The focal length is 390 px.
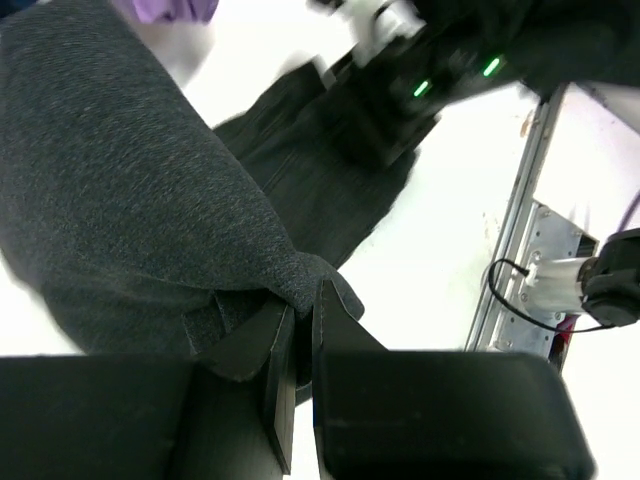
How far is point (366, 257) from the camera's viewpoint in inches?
16.91

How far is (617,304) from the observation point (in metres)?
0.369

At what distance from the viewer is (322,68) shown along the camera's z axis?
42.0 cm

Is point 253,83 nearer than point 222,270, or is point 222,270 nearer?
point 222,270

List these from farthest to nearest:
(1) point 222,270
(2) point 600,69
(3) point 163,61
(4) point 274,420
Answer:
(3) point 163,61
(2) point 600,69
(1) point 222,270
(4) point 274,420

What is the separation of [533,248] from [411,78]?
0.315 m

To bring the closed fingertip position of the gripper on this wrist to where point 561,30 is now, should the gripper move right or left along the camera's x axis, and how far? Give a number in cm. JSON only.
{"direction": "right", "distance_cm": 12.7}

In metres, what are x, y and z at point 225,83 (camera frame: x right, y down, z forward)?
(-0.099, -0.161, 0.390)

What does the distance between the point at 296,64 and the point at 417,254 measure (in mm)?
249

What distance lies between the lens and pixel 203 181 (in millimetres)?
125

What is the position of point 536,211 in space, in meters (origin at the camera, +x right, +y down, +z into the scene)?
(0.278, -0.042, 0.507)

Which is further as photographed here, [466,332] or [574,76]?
[466,332]

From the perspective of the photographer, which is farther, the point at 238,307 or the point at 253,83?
the point at 253,83

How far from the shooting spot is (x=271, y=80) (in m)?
0.406

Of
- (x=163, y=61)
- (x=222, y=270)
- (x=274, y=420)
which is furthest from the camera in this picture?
(x=163, y=61)

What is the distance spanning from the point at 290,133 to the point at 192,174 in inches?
10.65

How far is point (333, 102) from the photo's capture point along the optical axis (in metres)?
0.365

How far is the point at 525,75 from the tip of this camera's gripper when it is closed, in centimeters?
19.7

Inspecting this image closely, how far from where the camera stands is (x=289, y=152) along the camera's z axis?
0.383 m

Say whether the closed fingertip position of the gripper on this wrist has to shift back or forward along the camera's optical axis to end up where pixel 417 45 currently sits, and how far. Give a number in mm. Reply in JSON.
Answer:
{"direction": "forward", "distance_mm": 131}

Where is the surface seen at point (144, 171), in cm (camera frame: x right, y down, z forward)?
(-5.6, -2.3, 12.2)

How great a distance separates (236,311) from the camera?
132 mm

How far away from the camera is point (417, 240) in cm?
45.4

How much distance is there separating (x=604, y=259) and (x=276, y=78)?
0.383 meters

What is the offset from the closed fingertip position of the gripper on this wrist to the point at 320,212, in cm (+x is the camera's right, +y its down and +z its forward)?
(0.3, -4.8, 24.0)

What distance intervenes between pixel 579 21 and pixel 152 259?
0.729 ft

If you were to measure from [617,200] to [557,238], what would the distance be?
0.463ft
